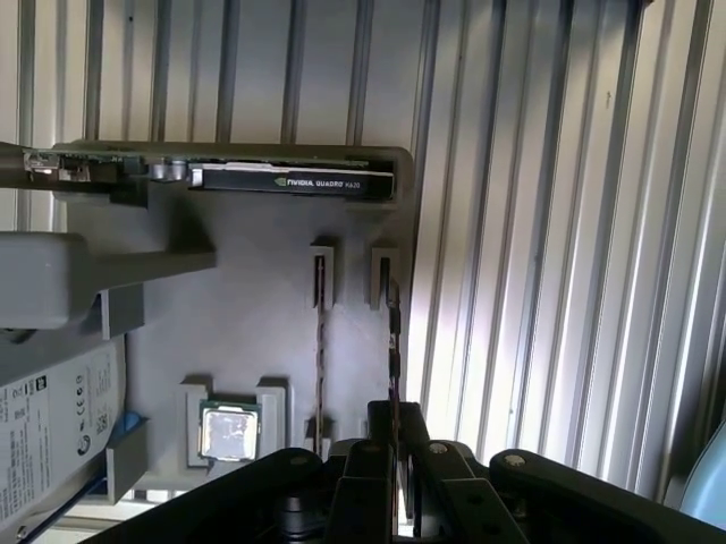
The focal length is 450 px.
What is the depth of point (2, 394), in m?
0.182
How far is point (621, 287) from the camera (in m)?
0.278
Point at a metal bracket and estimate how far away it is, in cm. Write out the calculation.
Position in the image: (381, 255)
Edge pixels: (369, 277), (398, 279)
Span in pixels = sqrt((398 - 369)^2 + (279 - 277)^2) = 29 px
Physical span ≈ 1.7 cm
Distance = focal length * physical span / span in pixels = 450 * 1.7 / 29 = 26.4 cm
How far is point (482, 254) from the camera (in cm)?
27.4
